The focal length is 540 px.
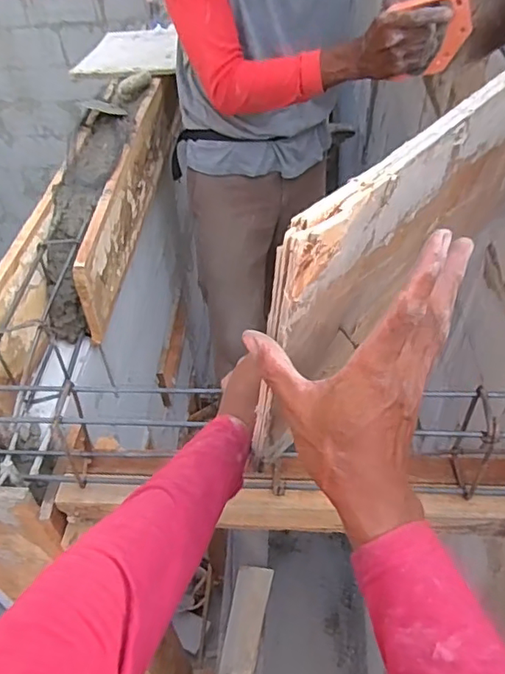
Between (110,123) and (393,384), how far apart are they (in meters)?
1.056

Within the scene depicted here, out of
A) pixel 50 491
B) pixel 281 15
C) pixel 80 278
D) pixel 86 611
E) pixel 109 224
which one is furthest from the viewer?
pixel 281 15

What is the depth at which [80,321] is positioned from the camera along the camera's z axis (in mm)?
940

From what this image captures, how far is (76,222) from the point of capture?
3.128ft

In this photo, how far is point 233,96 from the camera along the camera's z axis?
1.058 m

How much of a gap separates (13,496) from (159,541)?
0.359m

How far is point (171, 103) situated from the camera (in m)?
1.450

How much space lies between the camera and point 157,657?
1365mm

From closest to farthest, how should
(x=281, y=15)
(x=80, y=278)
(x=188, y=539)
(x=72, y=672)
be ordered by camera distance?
1. (x=72, y=672)
2. (x=188, y=539)
3. (x=80, y=278)
4. (x=281, y=15)

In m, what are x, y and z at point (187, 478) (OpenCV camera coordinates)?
(-0.055, 0.119, 0.438)

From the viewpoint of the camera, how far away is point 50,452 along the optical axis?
75.6 centimetres

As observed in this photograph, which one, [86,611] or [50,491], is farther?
[50,491]

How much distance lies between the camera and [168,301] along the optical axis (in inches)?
60.32

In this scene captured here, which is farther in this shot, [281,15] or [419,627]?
[281,15]

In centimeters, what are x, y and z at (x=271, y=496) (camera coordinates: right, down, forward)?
(2.3, 20.7, 67.9)

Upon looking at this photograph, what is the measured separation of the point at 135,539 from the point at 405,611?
0.621ft

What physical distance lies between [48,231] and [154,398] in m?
0.595

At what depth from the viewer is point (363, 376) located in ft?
1.079

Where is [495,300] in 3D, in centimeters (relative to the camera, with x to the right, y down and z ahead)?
(55.0, -7.7, 126.6)

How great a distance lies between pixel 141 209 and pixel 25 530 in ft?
2.372

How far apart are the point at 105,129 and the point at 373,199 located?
3.221 ft

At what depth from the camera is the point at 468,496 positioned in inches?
25.75

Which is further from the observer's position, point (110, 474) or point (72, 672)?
point (110, 474)
